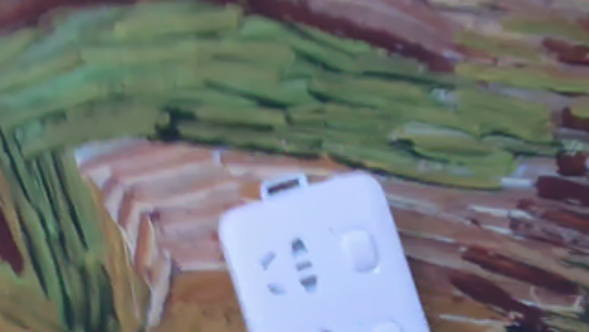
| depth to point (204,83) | 38.4 cm |
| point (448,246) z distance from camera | 39.7 cm |
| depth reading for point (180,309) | 37.2 cm |
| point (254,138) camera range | 38.6 cm |
